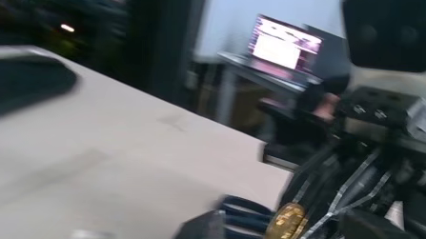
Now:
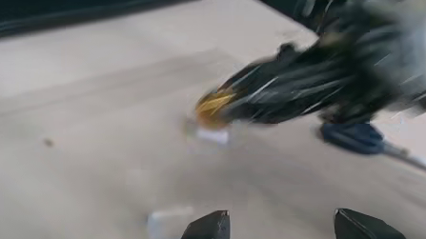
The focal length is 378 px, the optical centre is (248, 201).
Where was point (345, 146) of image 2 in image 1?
out of view
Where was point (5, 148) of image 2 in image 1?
out of view
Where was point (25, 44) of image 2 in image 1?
out of view
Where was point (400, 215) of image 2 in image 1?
out of view
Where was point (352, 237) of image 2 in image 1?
on the gripper
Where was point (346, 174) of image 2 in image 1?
out of view
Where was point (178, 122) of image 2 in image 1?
out of view
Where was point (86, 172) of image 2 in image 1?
out of view
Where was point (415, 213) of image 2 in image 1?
out of view
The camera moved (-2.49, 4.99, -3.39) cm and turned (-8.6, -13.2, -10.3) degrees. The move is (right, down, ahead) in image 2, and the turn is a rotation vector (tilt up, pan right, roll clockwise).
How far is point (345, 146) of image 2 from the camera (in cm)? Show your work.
Match in image 1: out of view, so can't triangulate
Depth ≈ 41.5 cm
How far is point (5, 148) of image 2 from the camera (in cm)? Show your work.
Match in image 1: out of view, so can't triangulate
Depth ≈ 26.9 cm
